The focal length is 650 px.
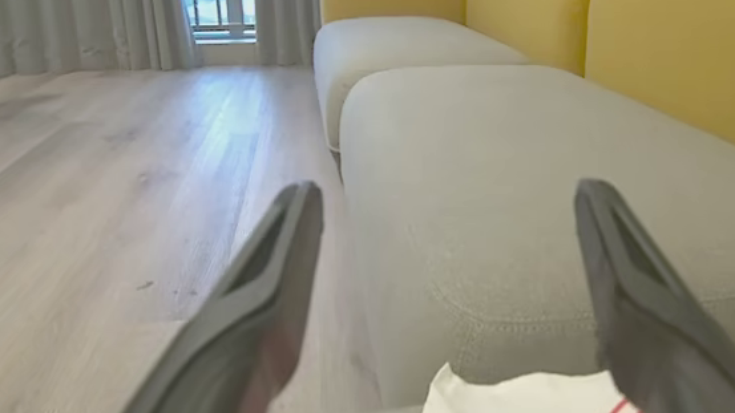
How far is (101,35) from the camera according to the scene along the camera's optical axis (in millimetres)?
3455

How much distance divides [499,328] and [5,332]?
3.223 feet

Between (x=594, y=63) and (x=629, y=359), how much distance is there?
1.564 m

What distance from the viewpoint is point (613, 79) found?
1.412m

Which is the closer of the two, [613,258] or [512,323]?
[613,258]

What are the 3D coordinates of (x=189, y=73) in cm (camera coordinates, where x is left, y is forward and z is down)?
(89.9, 337.9, -68.3)

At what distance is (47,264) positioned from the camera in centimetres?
143.2

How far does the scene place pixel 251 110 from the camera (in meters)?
2.643

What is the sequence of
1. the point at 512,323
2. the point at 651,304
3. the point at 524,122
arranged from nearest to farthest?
1. the point at 651,304
2. the point at 512,323
3. the point at 524,122

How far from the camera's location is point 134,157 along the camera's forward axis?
2.113 m

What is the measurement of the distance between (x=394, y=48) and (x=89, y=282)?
3.086 feet

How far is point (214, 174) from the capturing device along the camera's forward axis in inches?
75.60

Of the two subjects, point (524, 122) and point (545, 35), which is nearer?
point (524, 122)

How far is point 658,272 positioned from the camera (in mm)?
82

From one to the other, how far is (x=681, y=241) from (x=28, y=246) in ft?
4.567

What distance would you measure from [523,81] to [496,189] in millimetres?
610

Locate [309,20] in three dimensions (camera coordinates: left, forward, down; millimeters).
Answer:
(313, 3495, -1009)

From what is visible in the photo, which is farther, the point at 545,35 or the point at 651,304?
the point at 545,35

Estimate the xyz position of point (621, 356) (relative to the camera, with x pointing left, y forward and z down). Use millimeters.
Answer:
(-33, 82, 19)

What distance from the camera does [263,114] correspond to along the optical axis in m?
2.556

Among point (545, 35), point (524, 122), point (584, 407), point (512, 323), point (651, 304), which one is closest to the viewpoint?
point (651, 304)

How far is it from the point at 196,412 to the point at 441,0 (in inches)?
107.46

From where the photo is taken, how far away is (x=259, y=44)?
353.8 cm
